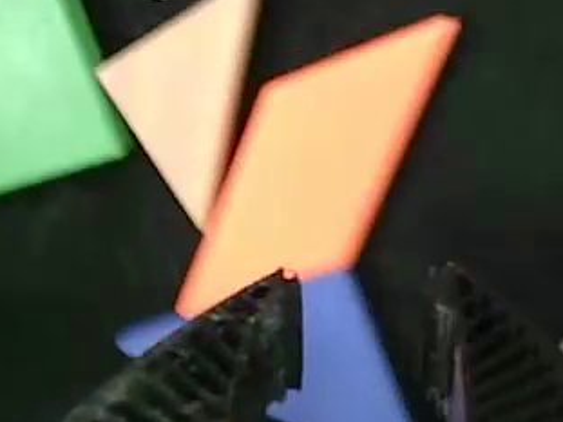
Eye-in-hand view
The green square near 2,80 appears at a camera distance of 151 millimeters.
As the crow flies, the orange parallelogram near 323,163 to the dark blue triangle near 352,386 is 48 millimeters.
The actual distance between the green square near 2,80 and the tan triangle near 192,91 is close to 33 millimeters.
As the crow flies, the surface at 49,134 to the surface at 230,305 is 54 millimeters.
